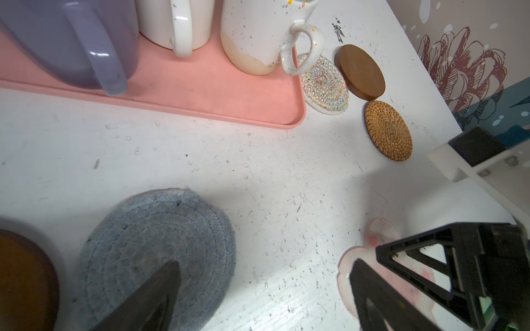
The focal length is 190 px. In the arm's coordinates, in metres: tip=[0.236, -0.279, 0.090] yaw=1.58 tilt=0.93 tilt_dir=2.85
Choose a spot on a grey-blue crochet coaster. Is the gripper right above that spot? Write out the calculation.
Grey-blue crochet coaster: pixel (164, 225)
Going straight down, the gripper lands at: (228, 260)
Gap right in the picture ≈ -0.053 m
Gap up in the picture ≈ 0.024 m
Picture right, in the arm's axes = (cos(yaw), sin(yaw)) = (cos(1.58), sin(1.58)) = (-0.009, 1.000)
Picture up, in the arm's axes = (-sin(yaw), cos(yaw)) = (-1.000, -0.009)
Move = gap right * picture right + gap up * picture up = -0.053 * (-0.009, 1.000) + 0.024 * (-1.000, -0.009) = (-0.024, -0.053) m
New position = tip + move = (0.236, -0.279) + (-0.024, -0.053) = (0.212, -0.332) m
Length of the move = sqrt((-0.024)^2 + (-0.053)^2) = 0.058 m
Lined up (within 0.02 m)? 0.058 >= 0.02, so no
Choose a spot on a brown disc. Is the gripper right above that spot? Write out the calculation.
Brown disc: pixel (389, 132)
Going straight down, the gripper lands at: (228, 260)
Gap right in the picture ≈ 0.262 m
Gap up in the picture ≈ 0.176 m
Picture right, in the arm's axes = (cos(yaw), sin(yaw)) = (cos(1.58), sin(1.58)) = (-0.009, 1.000)
Picture up, in the arm's axes = (-sin(yaw), cos(yaw)) = (-1.000, -0.009)
Move = gap right * picture right + gap up * picture up = 0.262 * (-0.009, 1.000) + 0.176 * (-1.000, -0.009) = (-0.178, 0.260) m
New position = tip + move = (0.236, -0.279) + (-0.178, 0.260) = (0.058, -0.019) m
Length of the move = sqrt((-0.178)^2 + 0.260^2) = 0.315 m
Lined up (within 0.02 m)? 0.315 >= 0.02, so no
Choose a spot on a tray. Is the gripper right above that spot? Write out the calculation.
Tray: pixel (197, 86)
Going straight down, the gripper lands at: (228, 260)
Gap right in the picture ≈ -0.046 m
Gap up in the picture ≈ 0.162 m
Picture right, in the arm's axes = (cos(yaw), sin(yaw)) = (cos(1.58), sin(1.58)) = (-0.009, 1.000)
Picture up, in the arm's axes = (-sin(yaw), cos(yaw)) = (-1.000, -0.009)
Move = gap right * picture right + gap up * picture up = -0.046 * (-0.009, 1.000) + 0.162 * (-1.000, -0.009) = (-0.162, -0.047) m
New position = tip + move = (0.236, -0.279) + (-0.162, -0.047) = (0.074, -0.326) m
Length of the move = sqrt((-0.162)^2 + (-0.047)^2) = 0.169 m
Lined up (within 0.02 m)? 0.169 >= 0.02, so no
